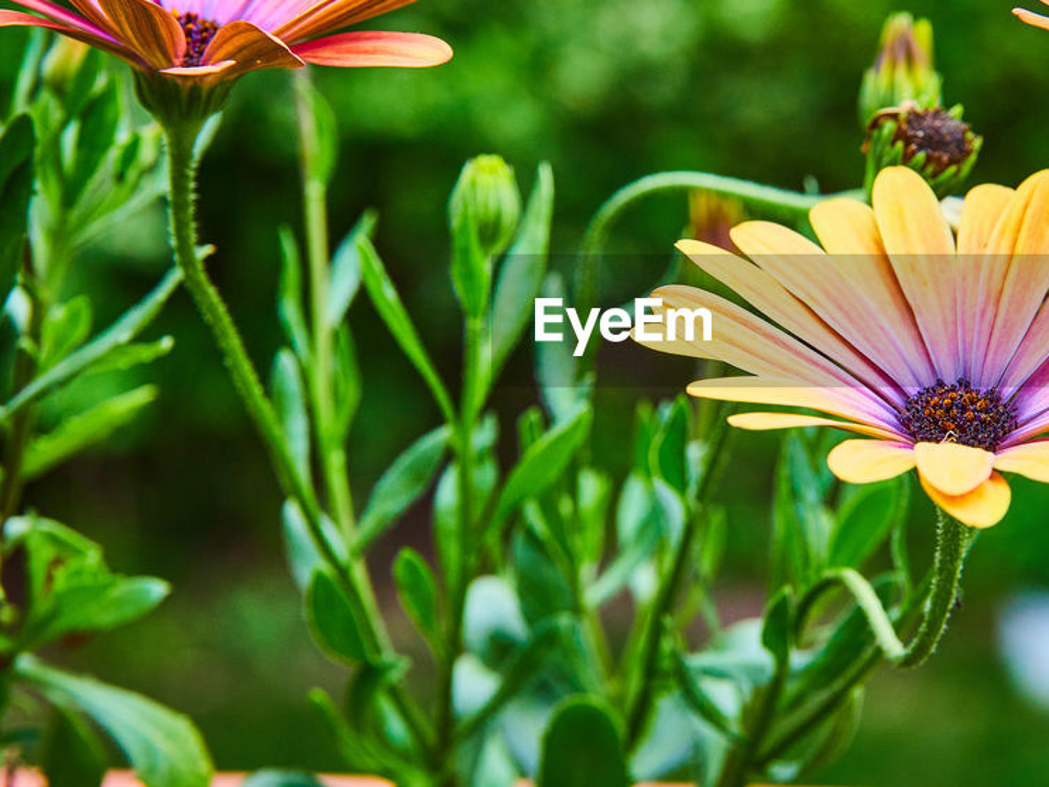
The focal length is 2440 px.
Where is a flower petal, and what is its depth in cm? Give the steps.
Pixel: (922, 260)
Opposite edges: (895, 164), (956, 376)
Size in the image = sqrt((956 - 895)^2 + (376 - 164)^2) = 221 px
Real size ≈ 2.1 cm
Depth = focal length * real size / size in the image = 2440 * 2.1 / 221 = 23.2 cm
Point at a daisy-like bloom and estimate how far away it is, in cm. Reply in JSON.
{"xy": [966, 341], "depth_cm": 23.7}
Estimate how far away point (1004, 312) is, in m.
0.237
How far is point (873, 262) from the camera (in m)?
0.233
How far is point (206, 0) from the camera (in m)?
0.263
